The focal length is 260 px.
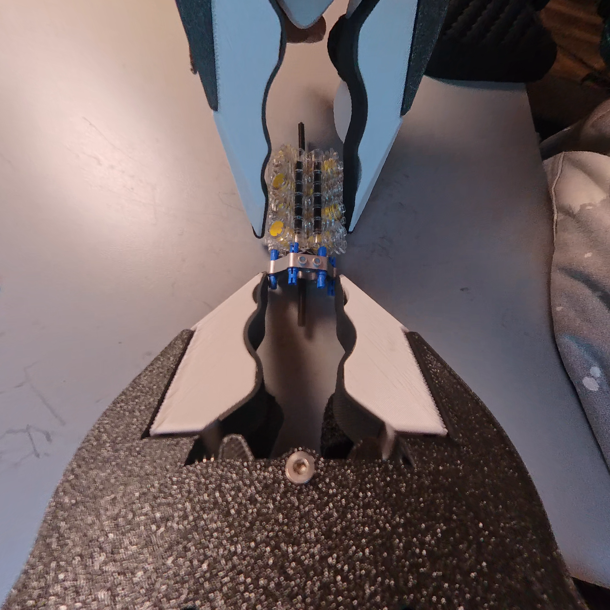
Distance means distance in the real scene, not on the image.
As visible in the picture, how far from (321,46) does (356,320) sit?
0.894 ft

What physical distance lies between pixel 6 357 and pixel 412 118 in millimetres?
321

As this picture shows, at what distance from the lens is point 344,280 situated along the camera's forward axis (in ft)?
0.416

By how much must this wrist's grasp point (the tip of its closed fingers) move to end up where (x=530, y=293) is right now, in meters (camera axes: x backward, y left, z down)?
(-0.036, -0.166, 0.006)

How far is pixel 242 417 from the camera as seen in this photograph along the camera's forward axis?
6.8 centimetres

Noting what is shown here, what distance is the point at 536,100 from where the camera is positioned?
319 mm

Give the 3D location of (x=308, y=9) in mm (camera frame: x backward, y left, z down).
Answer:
(-112, -2, -129)

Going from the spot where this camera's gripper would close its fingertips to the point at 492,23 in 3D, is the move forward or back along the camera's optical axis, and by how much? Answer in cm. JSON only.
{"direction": "forward", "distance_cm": 9.8}

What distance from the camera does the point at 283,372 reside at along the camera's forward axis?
14.6cm

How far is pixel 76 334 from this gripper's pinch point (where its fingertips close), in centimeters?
12.5

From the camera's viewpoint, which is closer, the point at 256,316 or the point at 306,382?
the point at 256,316

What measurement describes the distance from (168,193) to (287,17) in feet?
0.378

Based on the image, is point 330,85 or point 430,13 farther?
point 330,85

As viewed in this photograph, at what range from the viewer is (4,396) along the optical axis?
12.2 cm

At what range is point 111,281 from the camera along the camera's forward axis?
14.5 centimetres

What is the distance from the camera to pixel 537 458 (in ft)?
0.506

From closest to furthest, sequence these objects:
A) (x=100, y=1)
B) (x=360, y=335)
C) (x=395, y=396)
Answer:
(x=395, y=396)
(x=360, y=335)
(x=100, y=1)

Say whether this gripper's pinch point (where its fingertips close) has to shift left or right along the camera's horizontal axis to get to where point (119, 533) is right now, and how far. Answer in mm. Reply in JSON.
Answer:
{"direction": "left", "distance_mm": 31}

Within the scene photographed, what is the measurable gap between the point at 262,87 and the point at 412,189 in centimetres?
13.8

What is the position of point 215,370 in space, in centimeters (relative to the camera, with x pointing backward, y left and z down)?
(-7.8, 2.7, 2.0)

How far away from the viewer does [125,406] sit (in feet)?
0.221

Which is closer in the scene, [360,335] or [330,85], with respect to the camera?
[360,335]

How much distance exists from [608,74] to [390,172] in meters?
2.475

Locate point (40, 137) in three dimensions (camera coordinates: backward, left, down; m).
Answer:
(-0.163, 0.168, -0.107)

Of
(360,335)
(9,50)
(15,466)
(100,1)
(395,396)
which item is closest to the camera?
(395,396)

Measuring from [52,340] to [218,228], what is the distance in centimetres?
10.6

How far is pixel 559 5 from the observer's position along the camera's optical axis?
5.433 ft
